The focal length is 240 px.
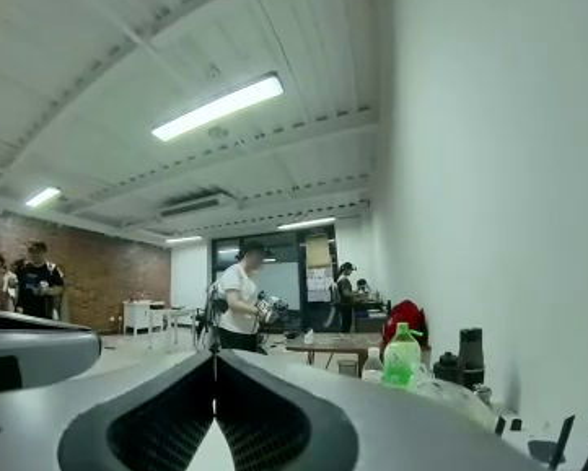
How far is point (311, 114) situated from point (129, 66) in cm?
187.6

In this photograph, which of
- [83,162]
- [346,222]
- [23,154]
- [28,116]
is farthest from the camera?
[346,222]

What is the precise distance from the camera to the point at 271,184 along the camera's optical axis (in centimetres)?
428.4

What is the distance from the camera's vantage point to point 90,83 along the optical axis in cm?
129.8

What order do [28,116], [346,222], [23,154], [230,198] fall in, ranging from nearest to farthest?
[28,116] < [23,154] < [230,198] < [346,222]

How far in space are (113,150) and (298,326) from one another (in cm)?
482.3

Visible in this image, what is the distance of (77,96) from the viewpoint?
1.339 metres

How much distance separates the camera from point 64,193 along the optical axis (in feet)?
10.259

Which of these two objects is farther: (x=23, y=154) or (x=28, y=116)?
(x=23, y=154)

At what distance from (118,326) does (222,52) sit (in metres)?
5.614

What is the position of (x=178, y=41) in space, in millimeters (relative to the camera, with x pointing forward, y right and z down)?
(1403, -759, -1472)

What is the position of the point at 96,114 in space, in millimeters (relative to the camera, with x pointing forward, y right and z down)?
(1817, -1934, -1285)

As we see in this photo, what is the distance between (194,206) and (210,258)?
1453mm

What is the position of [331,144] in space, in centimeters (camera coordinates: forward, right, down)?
(324.2, 52.7, -118.7)

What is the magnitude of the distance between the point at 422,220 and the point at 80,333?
1.925 meters

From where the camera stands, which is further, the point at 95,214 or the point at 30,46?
the point at 95,214

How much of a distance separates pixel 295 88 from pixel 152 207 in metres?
3.896

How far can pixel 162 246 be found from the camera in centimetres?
574.1

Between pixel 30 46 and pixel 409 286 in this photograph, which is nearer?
pixel 30 46

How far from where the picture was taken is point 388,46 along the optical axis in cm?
151.4

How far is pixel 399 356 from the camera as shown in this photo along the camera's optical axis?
0.632 m

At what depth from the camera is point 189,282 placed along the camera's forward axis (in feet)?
16.596

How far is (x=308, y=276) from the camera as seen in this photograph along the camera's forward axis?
212.89 inches
